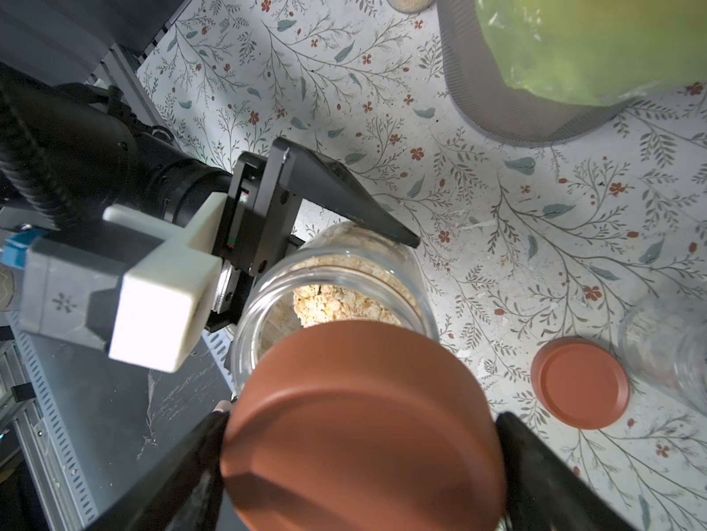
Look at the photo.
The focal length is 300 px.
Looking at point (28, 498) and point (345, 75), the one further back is point (28, 498).
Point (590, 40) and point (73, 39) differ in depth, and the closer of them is point (590, 40).
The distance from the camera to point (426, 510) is 7.9 cm.
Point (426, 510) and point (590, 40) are 19.5 cm apart.
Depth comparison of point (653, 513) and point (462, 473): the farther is point (653, 513).
